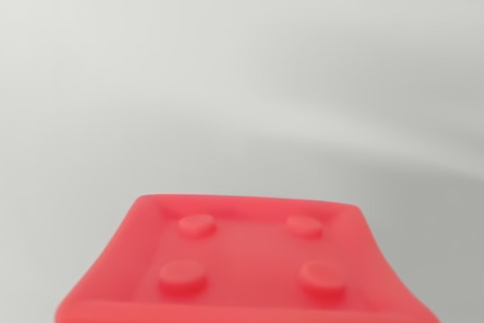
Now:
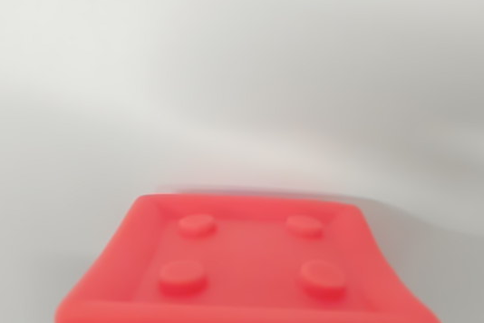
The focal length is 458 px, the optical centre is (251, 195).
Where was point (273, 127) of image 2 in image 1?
[258, 95]
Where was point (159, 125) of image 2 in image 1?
[198, 94]
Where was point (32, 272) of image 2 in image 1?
[127, 176]
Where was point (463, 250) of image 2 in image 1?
[361, 163]
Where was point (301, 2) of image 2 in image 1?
[271, 31]
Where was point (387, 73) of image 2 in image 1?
[316, 67]
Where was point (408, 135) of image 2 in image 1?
[328, 100]
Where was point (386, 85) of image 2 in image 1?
[316, 73]
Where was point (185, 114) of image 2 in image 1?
[212, 89]
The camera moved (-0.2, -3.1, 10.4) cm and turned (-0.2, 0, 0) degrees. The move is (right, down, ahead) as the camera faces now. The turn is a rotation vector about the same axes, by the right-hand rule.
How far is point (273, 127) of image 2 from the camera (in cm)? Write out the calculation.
Same point in image 1: (258, 95)
Lens distortion: small
Corrected for the turn = (258, 95) rotated by (0.2, 0, 0) degrees = (258, 93)
Disparity in y = 93 - 127 = -34 px
Pixels from centre = 93 - 195 = -102 px
Depth = (focal length · move down - pixels from centre · move ahead) / disparity = (458 · (-3.1) - (-102) · 10.4) / (-34) = (-1419.8 - (-1060.8)) / (-34) = -359 / (-34) = 10.6 cm
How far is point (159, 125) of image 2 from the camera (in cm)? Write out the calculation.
Same point in image 1: (198, 94)
Lens distortion: small
Corrected for the turn = (198, 94) rotated by (0.2, 0, 0) degrees = (198, 92)
Disparity in x = 198 - 159 = 39 px
Pixels from centre = 198 - 251 = -53 px
Depth = (focal length · move right - pixels from centre · move ahead) / disparity = (458 · (-0.2) - (-53) · 10.4) / 39 = (-91.6 - (-551.2)) / 39 = 459.6 / 39 = 11.8 cm
